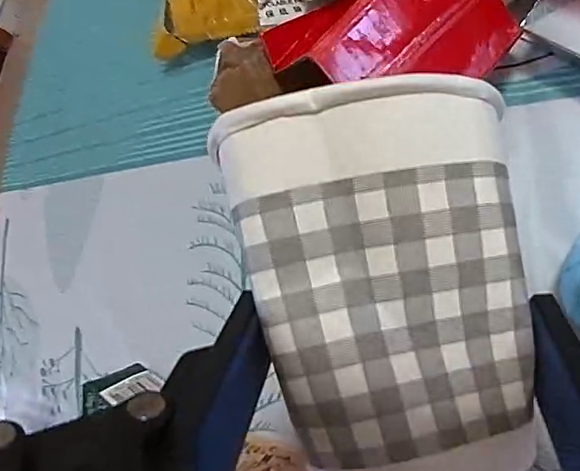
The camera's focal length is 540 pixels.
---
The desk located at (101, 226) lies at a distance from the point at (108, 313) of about 1.9 in.
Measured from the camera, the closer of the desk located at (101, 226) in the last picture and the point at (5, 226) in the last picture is the desk located at (101, 226) in the last picture.
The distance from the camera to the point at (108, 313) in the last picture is 10.7 in.
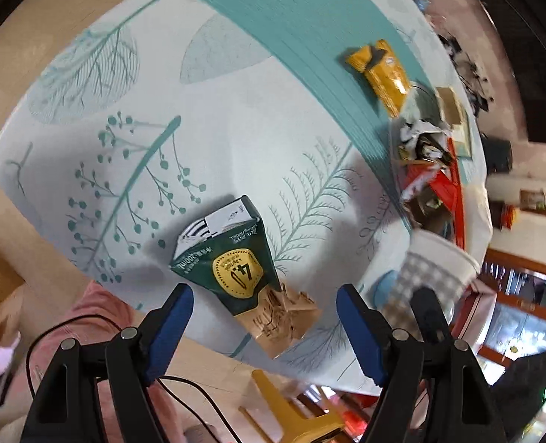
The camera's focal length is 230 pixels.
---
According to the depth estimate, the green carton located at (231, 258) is 5.0 in from the camera.
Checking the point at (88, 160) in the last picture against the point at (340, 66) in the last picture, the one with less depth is the point at (88, 160) in the last picture.
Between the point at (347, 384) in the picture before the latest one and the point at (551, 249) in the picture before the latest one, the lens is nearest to the point at (347, 384) in the picture before the latest one.
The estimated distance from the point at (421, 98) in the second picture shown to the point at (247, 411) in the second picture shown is 60.2 in.
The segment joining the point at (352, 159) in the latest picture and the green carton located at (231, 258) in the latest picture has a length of 5.4 in.
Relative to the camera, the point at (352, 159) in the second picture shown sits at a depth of 7.5 in.
